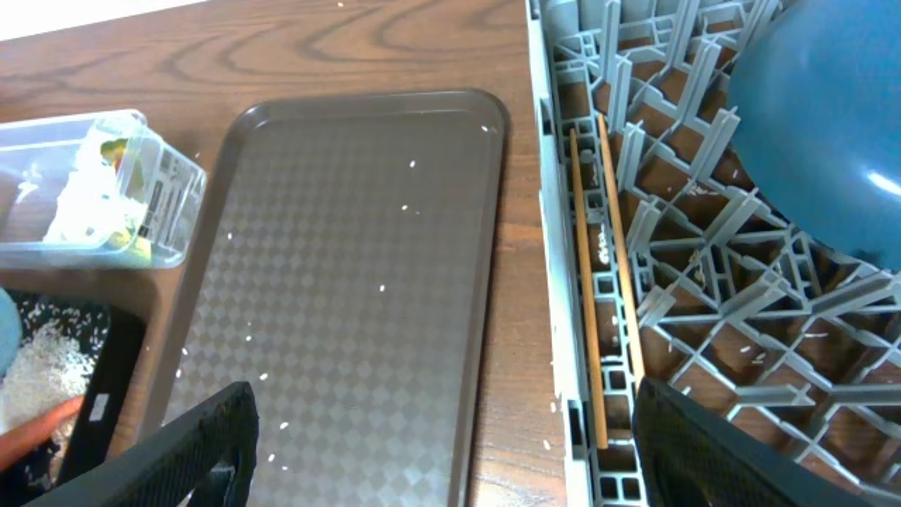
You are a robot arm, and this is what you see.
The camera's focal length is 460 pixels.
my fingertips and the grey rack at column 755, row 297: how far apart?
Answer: 27.7cm
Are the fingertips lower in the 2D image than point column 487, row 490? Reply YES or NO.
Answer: NO
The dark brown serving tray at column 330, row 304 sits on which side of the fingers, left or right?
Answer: left
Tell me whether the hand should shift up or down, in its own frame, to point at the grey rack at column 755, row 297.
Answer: down
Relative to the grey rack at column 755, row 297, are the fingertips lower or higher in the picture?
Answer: lower
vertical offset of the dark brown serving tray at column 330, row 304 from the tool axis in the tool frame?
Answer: 13.9cm down
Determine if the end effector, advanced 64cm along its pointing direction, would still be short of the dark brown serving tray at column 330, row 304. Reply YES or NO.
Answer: NO
